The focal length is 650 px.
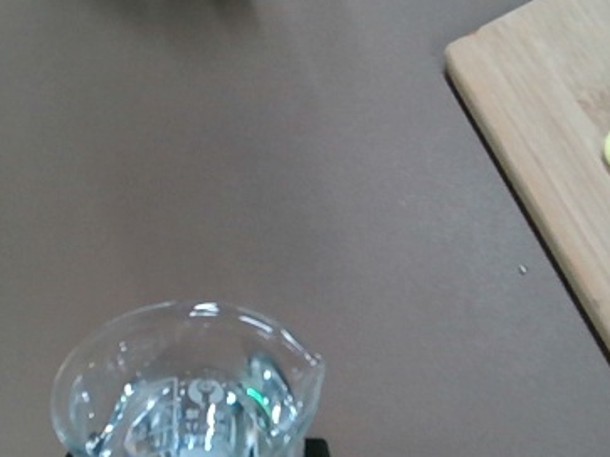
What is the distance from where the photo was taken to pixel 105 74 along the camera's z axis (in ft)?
1.164

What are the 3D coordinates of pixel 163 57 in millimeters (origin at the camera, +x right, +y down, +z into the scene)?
(-77, -92, 348)

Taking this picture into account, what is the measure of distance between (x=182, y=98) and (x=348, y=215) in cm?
11.2

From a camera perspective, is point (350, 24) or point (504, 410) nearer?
point (504, 410)

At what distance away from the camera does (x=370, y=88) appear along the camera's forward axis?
31.4 centimetres

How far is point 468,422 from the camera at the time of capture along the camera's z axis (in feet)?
0.868

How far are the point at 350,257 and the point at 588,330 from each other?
0.100 metres

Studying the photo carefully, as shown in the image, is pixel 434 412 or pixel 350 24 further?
pixel 350 24

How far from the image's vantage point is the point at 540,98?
0.277 meters

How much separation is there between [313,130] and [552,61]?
107 millimetres

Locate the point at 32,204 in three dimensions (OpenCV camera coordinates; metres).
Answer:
(-0.149, -0.013, 0.343)

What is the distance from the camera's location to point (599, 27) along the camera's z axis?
27.9cm

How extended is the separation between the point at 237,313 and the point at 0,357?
5.14 inches

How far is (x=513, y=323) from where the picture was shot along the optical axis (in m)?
0.271

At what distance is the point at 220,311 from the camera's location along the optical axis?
0.304 meters

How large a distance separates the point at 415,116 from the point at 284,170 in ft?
0.215

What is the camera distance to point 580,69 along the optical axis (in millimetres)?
276

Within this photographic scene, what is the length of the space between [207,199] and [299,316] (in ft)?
0.249

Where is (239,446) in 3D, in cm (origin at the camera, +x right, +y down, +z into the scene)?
(-1.6, 5.4, 16.0)

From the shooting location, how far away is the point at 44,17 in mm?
377

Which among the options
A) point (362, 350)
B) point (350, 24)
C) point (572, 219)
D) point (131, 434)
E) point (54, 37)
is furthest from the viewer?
point (54, 37)

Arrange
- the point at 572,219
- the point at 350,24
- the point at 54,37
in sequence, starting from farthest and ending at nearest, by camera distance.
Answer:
the point at 54,37
the point at 350,24
the point at 572,219

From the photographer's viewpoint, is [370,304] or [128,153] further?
[128,153]
